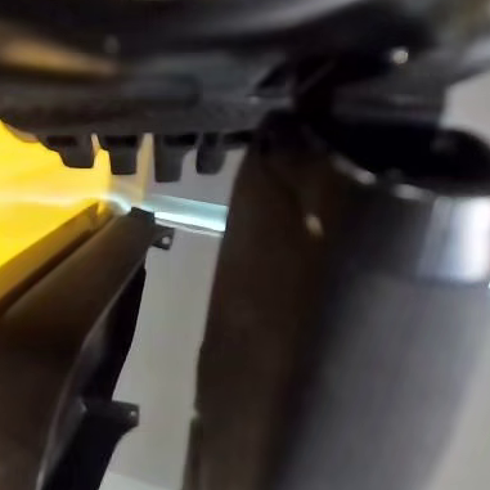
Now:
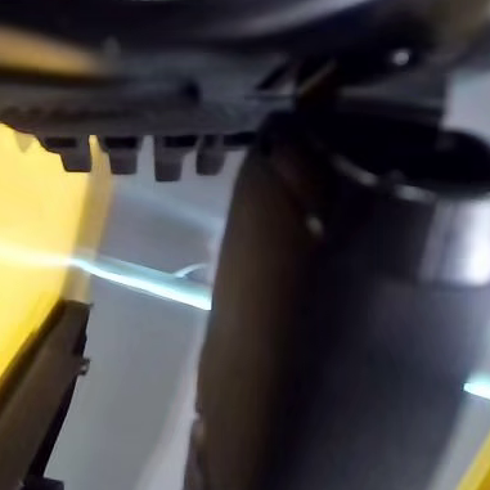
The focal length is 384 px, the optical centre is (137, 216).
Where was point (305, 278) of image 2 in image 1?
on the gripper
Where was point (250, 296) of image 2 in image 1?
on the gripper
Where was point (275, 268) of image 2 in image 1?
on the gripper
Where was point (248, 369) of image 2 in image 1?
on the gripper
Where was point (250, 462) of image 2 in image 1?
on the gripper
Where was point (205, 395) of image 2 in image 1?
on the gripper
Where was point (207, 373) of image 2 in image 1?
on the gripper
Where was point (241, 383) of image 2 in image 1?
on the gripper
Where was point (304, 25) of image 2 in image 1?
on the gripper
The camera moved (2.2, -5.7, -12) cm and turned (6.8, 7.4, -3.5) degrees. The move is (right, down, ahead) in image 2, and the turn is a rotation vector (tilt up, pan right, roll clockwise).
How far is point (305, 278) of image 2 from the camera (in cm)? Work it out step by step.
Match in image 1: it moves with the camera, so can't triangulate
Depth ≈ 5.1 cm
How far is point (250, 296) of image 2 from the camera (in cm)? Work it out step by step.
Match in image 1: it moves with the camera, so can't triangulate
Depth ≈ 6.3 cm
